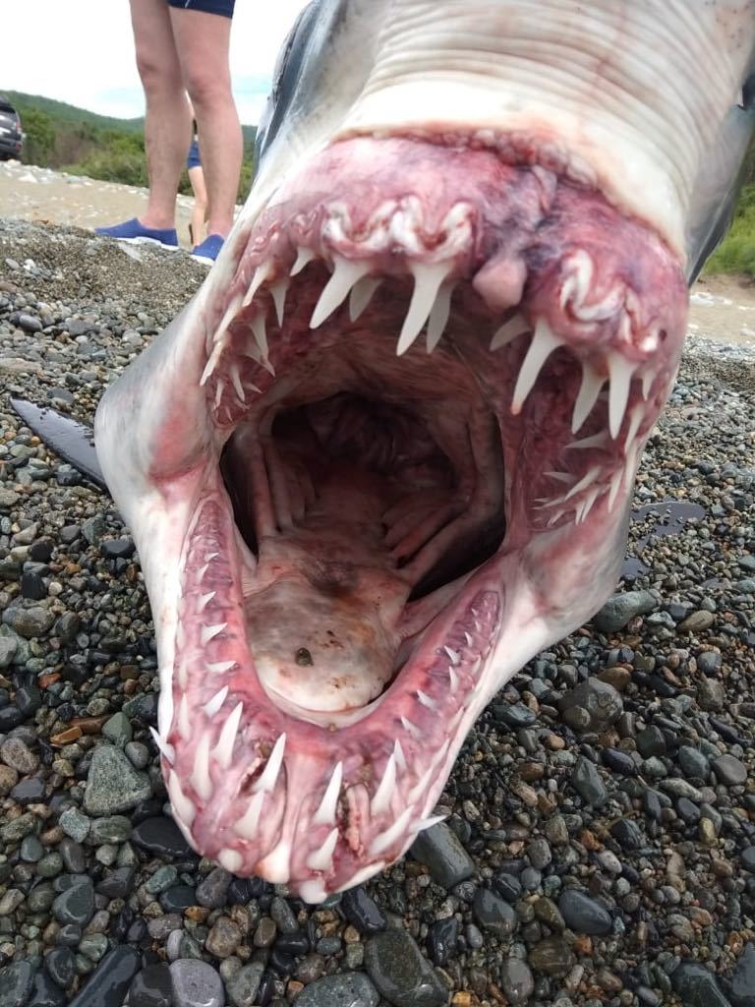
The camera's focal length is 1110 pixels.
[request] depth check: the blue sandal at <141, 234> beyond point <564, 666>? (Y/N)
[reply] Y
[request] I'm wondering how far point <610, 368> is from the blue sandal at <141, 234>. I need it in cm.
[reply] Around 261.0 cm
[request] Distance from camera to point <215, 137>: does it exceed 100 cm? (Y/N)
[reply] Y
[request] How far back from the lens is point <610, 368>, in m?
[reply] Around 0.995 m
